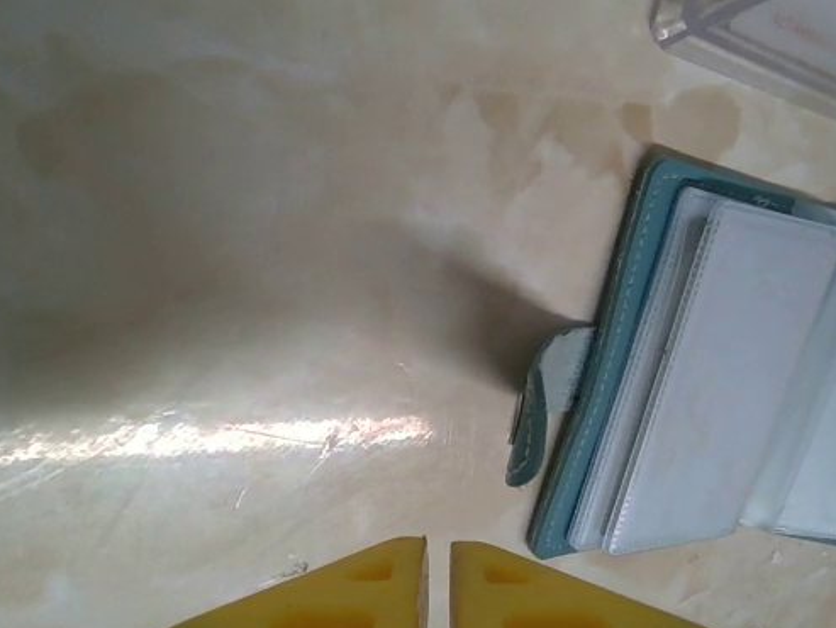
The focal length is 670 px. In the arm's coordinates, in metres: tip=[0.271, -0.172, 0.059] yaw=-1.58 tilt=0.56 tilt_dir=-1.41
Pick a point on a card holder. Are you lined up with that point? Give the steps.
Card holder: at (650, 340)
Where the gripper would land: (315, 429)
Error right in the image ≈ 0.081 m
Error up in the image ≈ 0.007 m
Image right, in the arm's axes = (cos(yaw), sin(yaw)) = (cos(-1.58), sin(-1.58)) = (-0.009, -1.000)
Image up, in the arm's axes = (-sin(yaw), cos(yaw)) = (1.000, -0.009)
Move = error right × image right + error up × image up = 0.081 × (-0.009, -1.000) + 0.007 × (1.000, -0.009) = (0.006, -0.081) m
New position = tip + move = (0.271, -0.172) + (0.006, -0.081) = (0.277, -0.253) m
Length of the move = √(0.006² + (-0.081)²) = 0.081 m
Lined up (within 0.02 m)? 0.081 ≥ 0.02, so no
